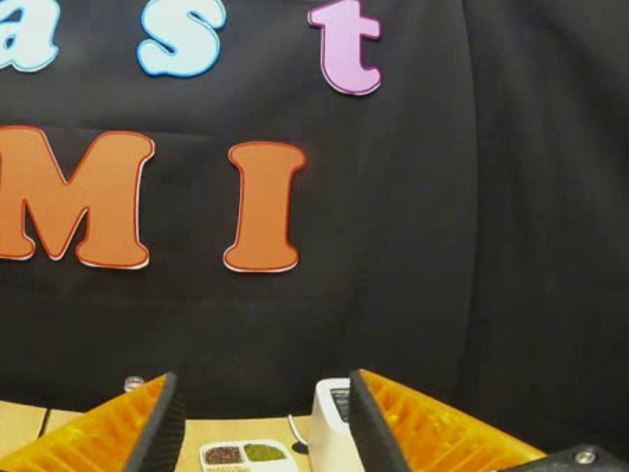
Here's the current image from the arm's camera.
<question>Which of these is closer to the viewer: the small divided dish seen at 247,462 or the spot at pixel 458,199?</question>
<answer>the small divided dish seen at 247,462</answer>
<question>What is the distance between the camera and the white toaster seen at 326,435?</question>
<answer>approximately 60.9 cm</answer>
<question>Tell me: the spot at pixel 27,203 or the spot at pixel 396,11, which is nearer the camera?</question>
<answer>the spot at pixel 27,203</answer>
